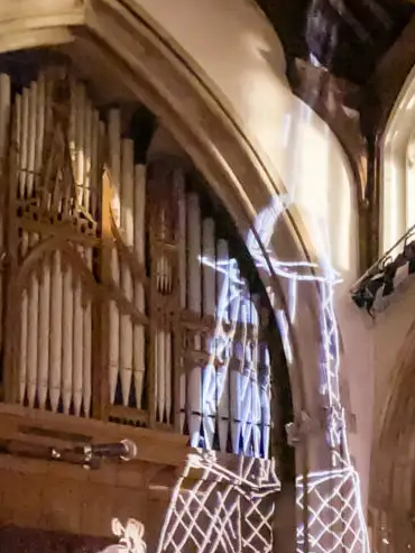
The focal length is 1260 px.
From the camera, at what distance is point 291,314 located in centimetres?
961

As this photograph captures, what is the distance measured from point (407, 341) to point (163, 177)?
261cm

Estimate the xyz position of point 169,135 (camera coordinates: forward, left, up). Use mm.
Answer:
(10152, 300, 1134)

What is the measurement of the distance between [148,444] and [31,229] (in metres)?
1.81

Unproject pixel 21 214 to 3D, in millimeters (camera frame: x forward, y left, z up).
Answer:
(9434, 1378, 458)

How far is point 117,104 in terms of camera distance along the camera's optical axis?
1035cm

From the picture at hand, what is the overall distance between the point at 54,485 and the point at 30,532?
0.92 metres

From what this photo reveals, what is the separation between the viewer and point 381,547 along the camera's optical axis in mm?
8782

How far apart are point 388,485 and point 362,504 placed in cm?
23

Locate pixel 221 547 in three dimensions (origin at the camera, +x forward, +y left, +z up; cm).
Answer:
(950, -11, -205)

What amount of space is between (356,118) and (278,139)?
74cm

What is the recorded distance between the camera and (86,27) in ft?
31.7

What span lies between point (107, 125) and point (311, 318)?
232 centimetres

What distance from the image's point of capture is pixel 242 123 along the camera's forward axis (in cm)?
969

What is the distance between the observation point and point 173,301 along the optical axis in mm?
9882

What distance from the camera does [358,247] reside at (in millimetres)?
9764

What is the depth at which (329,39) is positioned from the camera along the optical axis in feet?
32.9

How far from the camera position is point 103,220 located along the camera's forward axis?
31.9 feet
